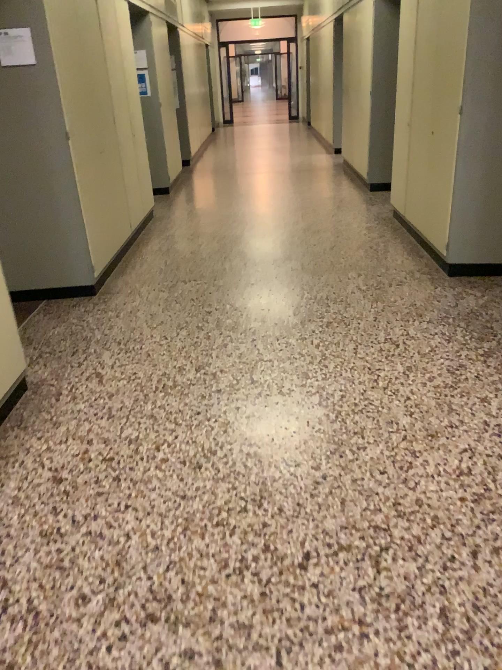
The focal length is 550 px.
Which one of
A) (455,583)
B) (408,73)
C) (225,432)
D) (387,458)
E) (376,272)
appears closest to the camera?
(455,583)

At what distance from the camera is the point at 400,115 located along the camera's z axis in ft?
15.8

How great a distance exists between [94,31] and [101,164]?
3.25ft

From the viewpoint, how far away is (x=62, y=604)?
1.72m

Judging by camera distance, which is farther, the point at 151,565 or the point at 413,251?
the point at 413,251

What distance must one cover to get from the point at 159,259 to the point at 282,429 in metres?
2.75

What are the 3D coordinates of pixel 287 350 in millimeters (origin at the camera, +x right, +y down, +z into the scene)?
(219, 133, 3203)

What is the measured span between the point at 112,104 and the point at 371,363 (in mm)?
3366

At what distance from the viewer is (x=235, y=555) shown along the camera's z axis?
186 centimetres

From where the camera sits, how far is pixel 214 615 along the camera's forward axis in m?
1.66

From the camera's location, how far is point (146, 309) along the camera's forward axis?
3908 millimetres

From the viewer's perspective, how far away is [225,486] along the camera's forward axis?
2.18 meters

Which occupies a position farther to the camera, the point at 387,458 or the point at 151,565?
the point at 387,458

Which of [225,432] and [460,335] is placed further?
[460,335]

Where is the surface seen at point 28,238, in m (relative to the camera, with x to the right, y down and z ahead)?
(-1.57, -0.63, 3.92)

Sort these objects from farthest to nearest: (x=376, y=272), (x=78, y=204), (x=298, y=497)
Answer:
(x=376, y=272) → (x=78, y=204) → (x=298, y=497)

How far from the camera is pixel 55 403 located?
9.28 feet

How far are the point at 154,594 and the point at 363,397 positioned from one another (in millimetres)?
1380

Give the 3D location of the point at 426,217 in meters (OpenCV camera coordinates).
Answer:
(1.42, -0.89, 4.46)

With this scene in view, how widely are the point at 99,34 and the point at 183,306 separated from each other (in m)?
2.34

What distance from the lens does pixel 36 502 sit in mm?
2160

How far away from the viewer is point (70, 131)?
12.7 ft

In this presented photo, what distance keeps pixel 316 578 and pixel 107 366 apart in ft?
6.01
